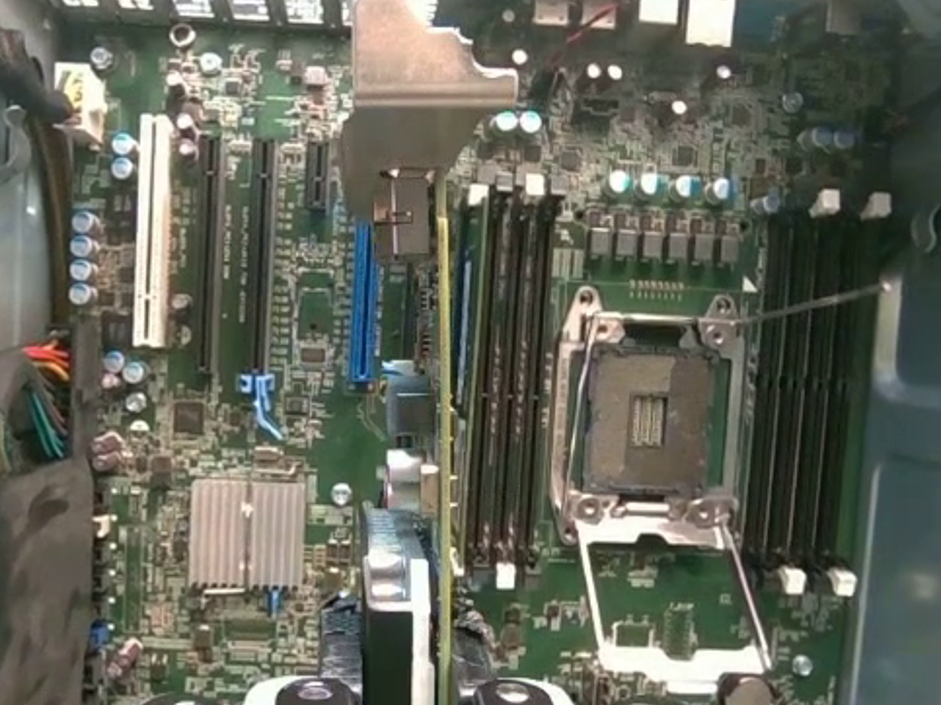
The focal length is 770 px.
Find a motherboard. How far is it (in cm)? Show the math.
Pixel: (618, 199)
Opposite edges: (106, 348), (861, 383)
Apparent span = √((861 - 106)² + (383 - 348)²) = 756 px
True span ≈ 30.2 cm
Distance from the camera = focal length × true span / apparent span = 770 × 30.2 / 756 = 30.8 cm
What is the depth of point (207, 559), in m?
0.302
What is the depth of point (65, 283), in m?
0.297
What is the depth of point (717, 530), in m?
0.302
